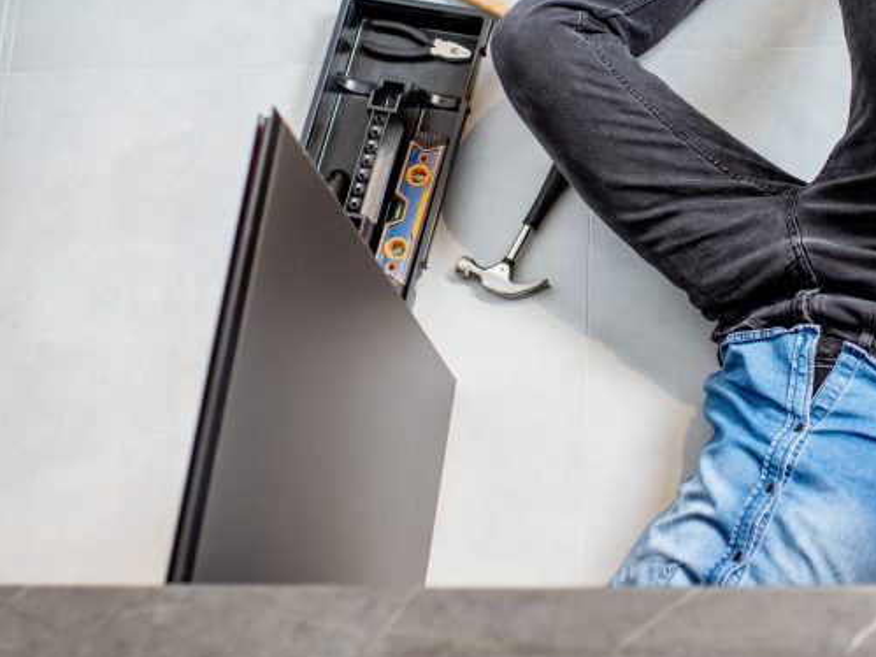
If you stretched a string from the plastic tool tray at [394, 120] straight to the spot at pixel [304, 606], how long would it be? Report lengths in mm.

873 millimeters

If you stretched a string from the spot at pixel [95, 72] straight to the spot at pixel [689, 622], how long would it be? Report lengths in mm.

1299 millimeters

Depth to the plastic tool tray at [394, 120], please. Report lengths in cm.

217.1 centimeters

